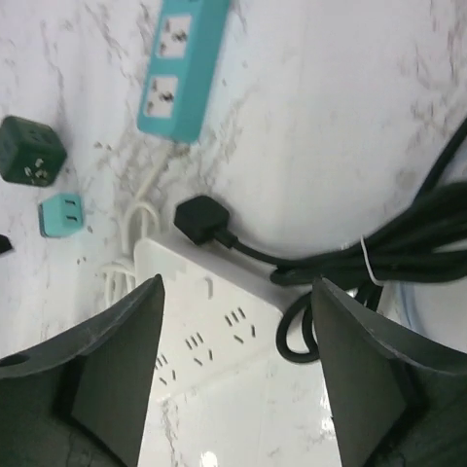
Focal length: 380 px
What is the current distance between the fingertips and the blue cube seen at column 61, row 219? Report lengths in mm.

322 mm.

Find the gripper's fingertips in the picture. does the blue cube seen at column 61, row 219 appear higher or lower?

Higher.

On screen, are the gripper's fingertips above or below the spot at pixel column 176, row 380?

Above.

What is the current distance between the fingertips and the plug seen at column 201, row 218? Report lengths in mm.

147 mm.

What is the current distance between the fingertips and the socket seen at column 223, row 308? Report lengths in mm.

118 mm.

